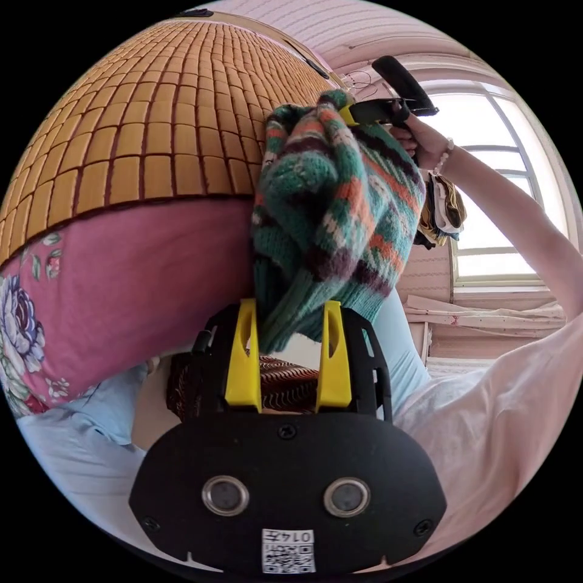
Question: Compute the depth of the surface at (333, 402) in camera coordinates. Answer in a sentence.
Answer: The surface at (333, 402) is at a depth of 0.061 m.

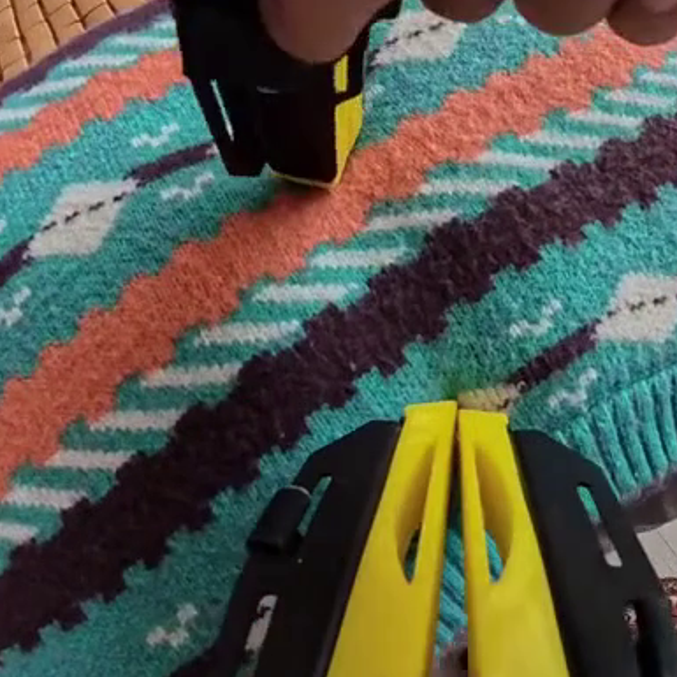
Question: Compute the depth of the surface at (134, 291) in camera coordinates. Answer in a sentence.
Answer: The surface at (134, 291) is at a depth of 0.179 m.

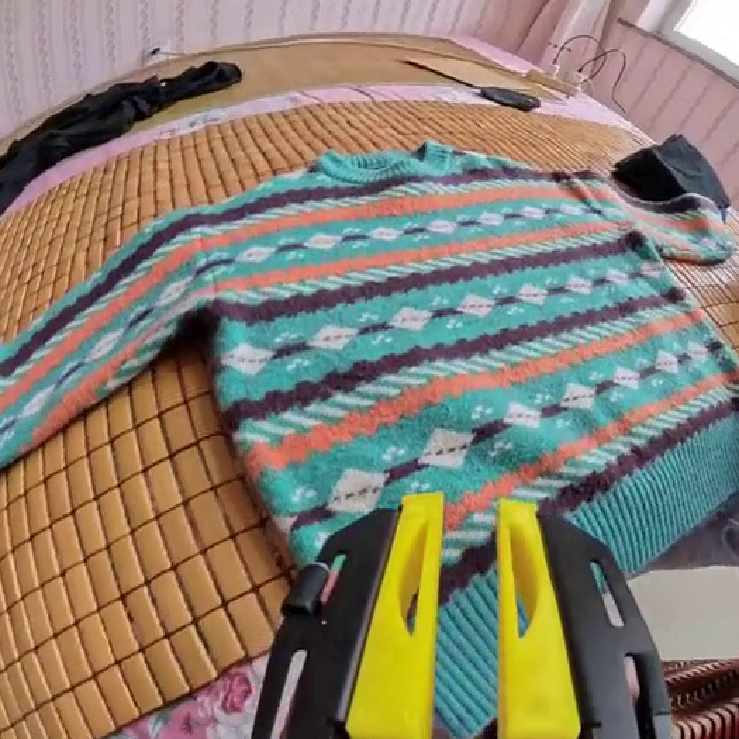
Question: Compute the depth of the surface at (704, 469) in camera coordinates. Answer in a sentence.
Answer: The surface at (704, 469) is at a depth of 0.291 m.

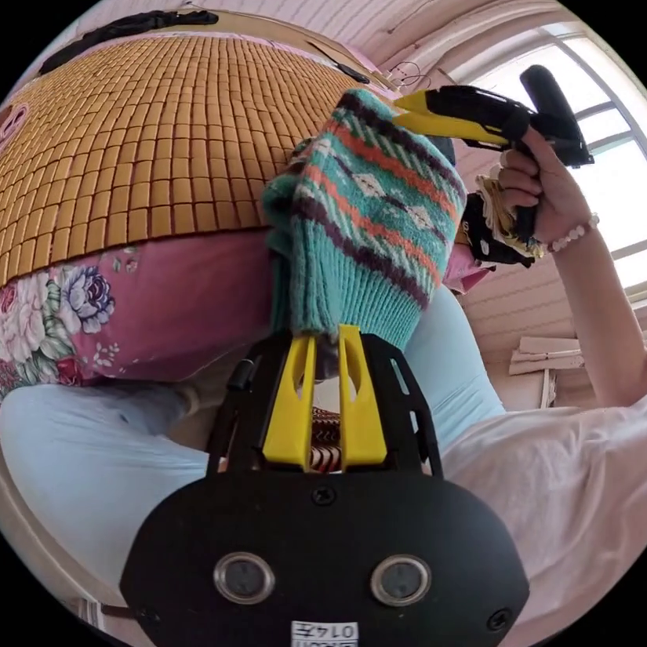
Question: Compute the depth of the surface at (384, 389) in camera coordinates. Answer in a sentence.
Answer: The surface at (384, 389) is at a depth of 0.082 m.

